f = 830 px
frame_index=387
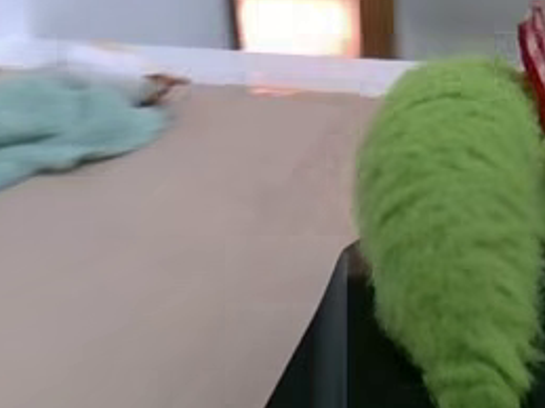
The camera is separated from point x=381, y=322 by 6.7cm.
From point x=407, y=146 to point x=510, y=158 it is 0.9cm.
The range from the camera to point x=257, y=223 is 50.5cm.
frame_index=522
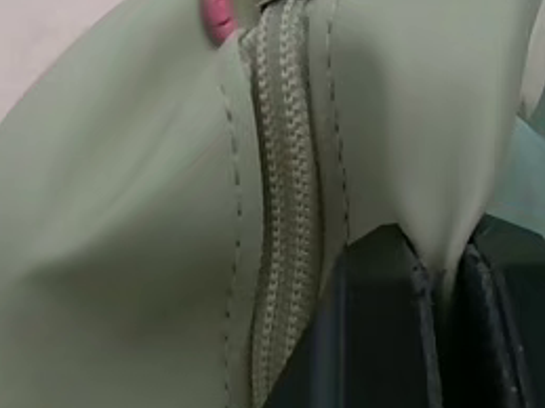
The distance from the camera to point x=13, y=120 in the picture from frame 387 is 59.3cm.
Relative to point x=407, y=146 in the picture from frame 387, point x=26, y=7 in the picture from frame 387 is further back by 77.5cm.
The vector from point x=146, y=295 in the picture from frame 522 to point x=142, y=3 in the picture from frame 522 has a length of 4.5cm.
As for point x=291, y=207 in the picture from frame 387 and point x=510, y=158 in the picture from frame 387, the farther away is point x=291, y=207 in the picture from frame 387.
